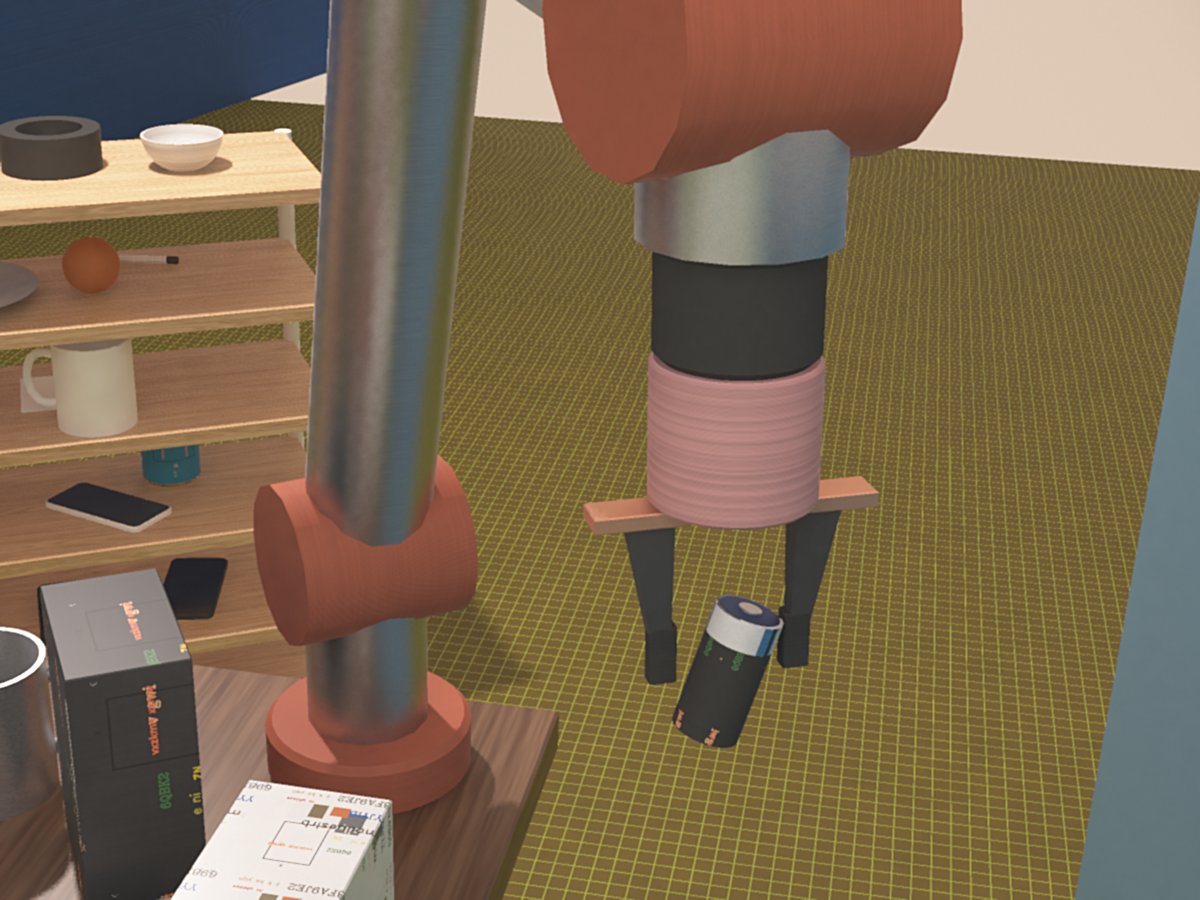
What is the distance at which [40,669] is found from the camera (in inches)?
38.17

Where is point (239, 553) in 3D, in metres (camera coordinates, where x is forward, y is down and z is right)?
(2.386, 0.142, -0.496)

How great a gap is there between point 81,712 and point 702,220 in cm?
45.3

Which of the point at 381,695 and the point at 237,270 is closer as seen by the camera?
the point at 381,695

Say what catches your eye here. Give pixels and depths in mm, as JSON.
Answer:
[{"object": "mug", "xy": [25, 725], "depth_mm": 966}, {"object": "battery", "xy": [727, 671], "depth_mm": 624}]

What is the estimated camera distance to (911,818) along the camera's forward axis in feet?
7.041

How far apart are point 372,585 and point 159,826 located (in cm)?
16.5

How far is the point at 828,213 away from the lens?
0.552 meters

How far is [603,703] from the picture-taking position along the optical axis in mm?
2363

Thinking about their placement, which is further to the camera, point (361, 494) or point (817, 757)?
point (817, 757)

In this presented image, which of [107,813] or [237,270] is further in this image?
[237,270]

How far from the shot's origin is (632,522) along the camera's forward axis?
0.598 metres

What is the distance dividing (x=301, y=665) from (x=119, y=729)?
1.564 meters

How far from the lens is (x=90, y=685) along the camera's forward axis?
2.735 feet

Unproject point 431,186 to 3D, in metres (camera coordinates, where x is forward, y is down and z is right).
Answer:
(0.816, -0.124, -0.079)

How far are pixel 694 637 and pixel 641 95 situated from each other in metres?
2.052

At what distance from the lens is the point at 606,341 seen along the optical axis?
3642mm

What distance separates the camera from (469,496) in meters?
2.940
